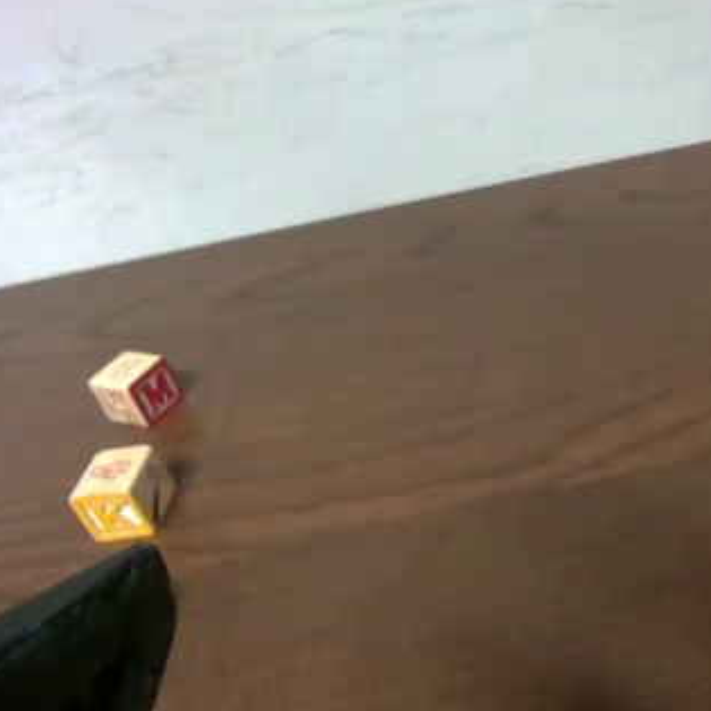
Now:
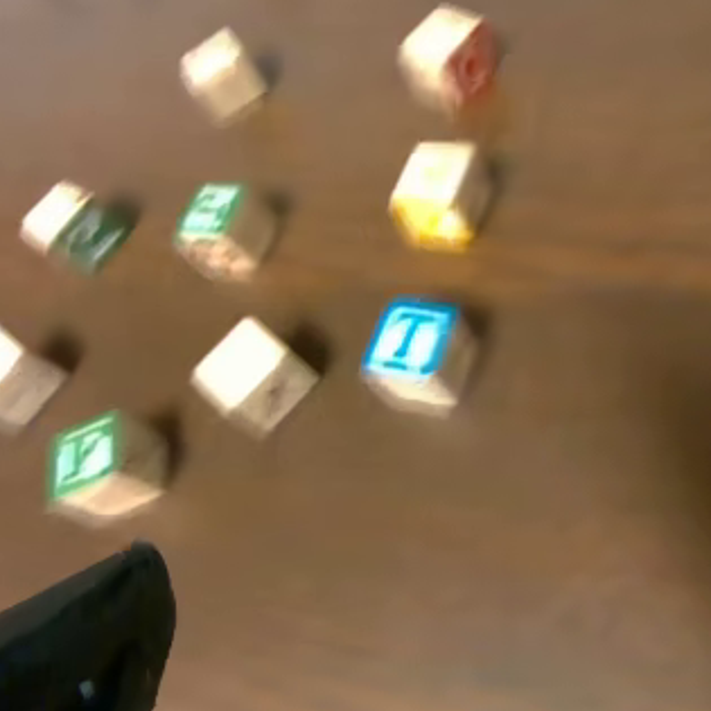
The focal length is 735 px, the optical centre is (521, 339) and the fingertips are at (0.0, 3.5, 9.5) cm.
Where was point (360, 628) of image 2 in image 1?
out of view
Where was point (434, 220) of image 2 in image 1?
[112, 517]
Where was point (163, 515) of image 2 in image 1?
out of view
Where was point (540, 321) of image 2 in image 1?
[223, 586]
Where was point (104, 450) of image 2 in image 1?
out of view
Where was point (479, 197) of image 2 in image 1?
[162, 493]
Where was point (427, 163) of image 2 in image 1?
[104, 465]
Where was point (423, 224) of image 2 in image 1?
[101, 525]
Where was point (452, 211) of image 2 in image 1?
[129, 504]
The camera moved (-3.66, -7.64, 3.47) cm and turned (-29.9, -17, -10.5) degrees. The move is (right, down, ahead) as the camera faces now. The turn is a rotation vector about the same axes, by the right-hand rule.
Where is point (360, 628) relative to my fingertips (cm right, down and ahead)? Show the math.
Same point in image 1: out of view, so can't triangulate
Depth: about 26.1 cm
Right of the camera = (x - centre x) * depth / focal length = (360 - 521) * 26.1 / 735 = -5.7 cm
Down from the camera = (y - centre y) * depth / focal length = (628 - 339) * 26.1 / 735 = 10.3 cm
From the fingertips = (right, down, depth) - fingertips = (-5.7, 10.3, 26.1) - (0.0, 3.5, 9.5) = (-5.7, 6.8, 16.6) cm
Between the fingers? no
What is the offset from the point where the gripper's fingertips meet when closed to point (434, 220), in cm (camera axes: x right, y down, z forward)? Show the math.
Same point in image 1: (112, 517)
Lens distortion: small
Corrected for the turn = (112, 517) rotated by (29.9, 17, 10.5) degrees = (369, 71)
Disparity in y = 71 - 220 = -149 px
Pixels from centre = 71 - 339 = -268 px
Depth = (focal length * move down - pixels from centre * move ahead) / disparity = (735 * (-7.64) - (-268) * 3.47) / (-149) = (-5615.4 - (-929.96)) / (-149) = -4685.44 / (-149) = 31.4 cm
Right of the camera = (x - centre x) * depth / focal length = (434 - 521) * 31.4 / 735 = -3.7 cm
Down from the camera = (y - centre y) * depth / focal length = (220 - 339) * 31.4 / 735 = -5.1 cm
From the fingertips = (right, down, depth) - fingertips = (-3.7, -5.1, 31.4) - (0.0, 3.5, 9.5) = (-3.7, -8.6, 21.9) cm
Between the fingers? no
